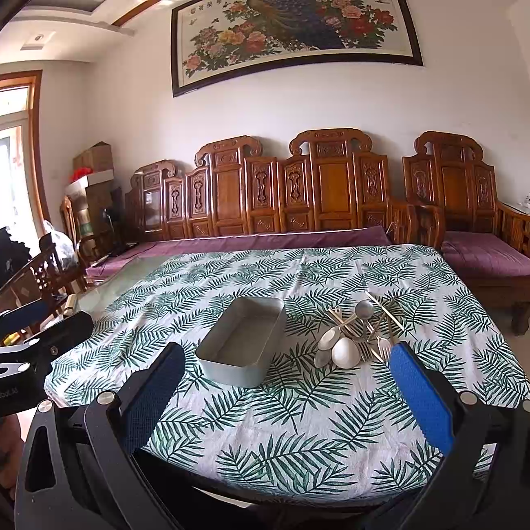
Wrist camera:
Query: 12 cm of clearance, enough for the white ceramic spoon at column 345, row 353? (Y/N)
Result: Y.
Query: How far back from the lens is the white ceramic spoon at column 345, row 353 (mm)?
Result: Roughly 418 mm.
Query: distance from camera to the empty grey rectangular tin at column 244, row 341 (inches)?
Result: Roughly 19.9 in.
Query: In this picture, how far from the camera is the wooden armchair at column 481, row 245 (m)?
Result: Roughly 1.055 m.
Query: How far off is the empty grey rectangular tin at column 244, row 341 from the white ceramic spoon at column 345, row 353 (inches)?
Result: Roughly 8.3 in.
